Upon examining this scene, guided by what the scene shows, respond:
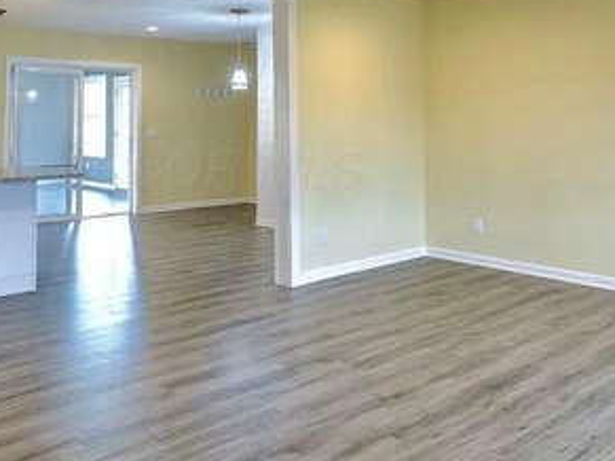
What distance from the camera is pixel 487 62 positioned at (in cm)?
612

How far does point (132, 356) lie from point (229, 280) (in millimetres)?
1927

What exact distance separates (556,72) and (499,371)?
3089mm

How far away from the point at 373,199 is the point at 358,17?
1.70 metres

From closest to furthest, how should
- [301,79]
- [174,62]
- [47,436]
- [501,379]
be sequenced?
[47,436] < [501,379] < [301,79] < [174,62]

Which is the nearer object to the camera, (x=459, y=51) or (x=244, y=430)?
(x=244, y=430)

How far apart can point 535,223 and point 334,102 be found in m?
2.09

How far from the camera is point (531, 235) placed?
6.07 metres

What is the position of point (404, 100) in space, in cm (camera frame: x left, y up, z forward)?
(-94, 131, 641)

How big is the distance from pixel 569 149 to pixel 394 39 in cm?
186

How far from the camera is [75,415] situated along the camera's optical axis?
2959 mm

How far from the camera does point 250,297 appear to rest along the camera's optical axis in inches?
200

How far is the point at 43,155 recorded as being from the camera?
8.18 m

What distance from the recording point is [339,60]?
224 inches

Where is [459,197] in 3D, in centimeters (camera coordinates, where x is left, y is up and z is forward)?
(-146, 35, 652)

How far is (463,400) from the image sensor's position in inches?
132

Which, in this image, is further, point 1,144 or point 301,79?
point 1,144

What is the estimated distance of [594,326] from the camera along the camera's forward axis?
462 cm

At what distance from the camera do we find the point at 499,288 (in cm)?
557

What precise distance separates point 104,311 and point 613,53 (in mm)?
4477

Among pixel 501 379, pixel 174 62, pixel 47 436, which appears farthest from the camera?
pixel 174 62

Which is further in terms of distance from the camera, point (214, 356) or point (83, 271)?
point (83, 271)

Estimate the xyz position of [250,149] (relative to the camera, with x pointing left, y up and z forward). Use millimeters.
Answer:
(986, 1382, 10588)
